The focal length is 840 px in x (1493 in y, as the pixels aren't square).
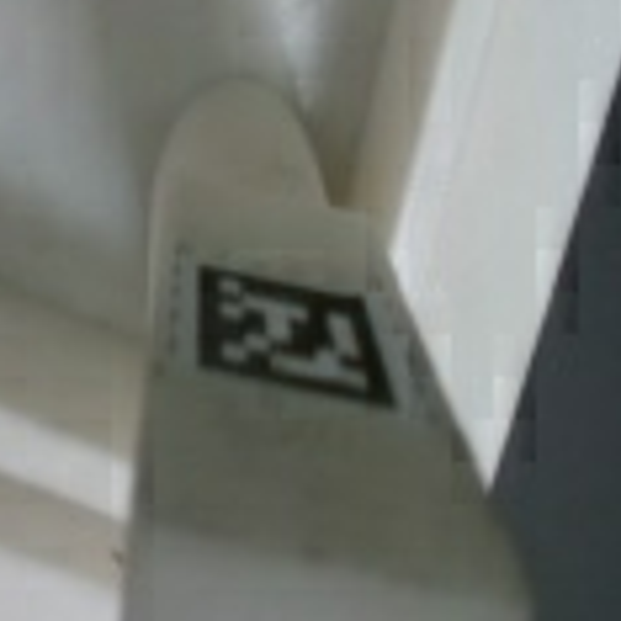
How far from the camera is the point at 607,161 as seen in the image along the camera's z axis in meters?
0.172

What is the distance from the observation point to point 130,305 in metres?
0.161

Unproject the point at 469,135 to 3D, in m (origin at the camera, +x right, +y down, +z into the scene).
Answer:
(0.024, -0.015, 0.134)

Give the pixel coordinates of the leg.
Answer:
(294, 496)

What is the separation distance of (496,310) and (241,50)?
0.051m

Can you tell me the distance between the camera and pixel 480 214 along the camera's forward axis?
0.451 ft

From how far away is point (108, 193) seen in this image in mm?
154

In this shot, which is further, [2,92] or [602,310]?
[602,310]

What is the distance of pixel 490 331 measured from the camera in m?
0.143

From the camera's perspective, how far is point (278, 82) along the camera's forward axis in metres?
0.154

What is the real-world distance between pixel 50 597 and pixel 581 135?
3.81 inches

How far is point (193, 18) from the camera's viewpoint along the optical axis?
149 millimetres

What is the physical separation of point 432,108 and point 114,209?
0.061 metres

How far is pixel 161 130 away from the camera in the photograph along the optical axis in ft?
0.501

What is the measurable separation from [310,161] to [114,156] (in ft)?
0.120

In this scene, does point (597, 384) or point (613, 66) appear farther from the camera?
point (597, 384)

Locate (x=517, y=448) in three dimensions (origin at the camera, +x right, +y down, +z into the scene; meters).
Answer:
(0.044, 0.017, 0.187)
